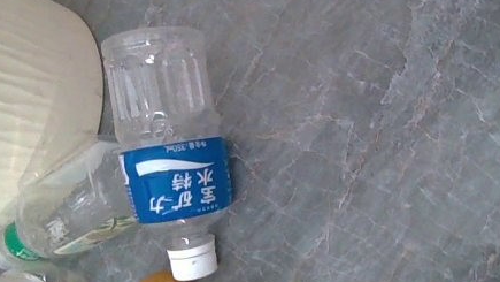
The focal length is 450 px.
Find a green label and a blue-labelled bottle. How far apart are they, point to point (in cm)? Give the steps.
Green label: pixel (14, 243), depth ≈ 35.0 cm
Blue-labelled bottle: pixel (167, 119), depth ≈ 27.2 cm
Offset across the image ≈ 17.3 cm
Depth offset = 35.0 - 27.2 = 7.8 cm
Total distance = sqrt(offset across the image^2 + depth offset^2) = sqrt(17.3^2 + 7.8^2) = 19.0 cm
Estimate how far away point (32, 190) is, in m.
0.355
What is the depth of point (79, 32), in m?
0.390
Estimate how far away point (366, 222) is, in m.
0.266
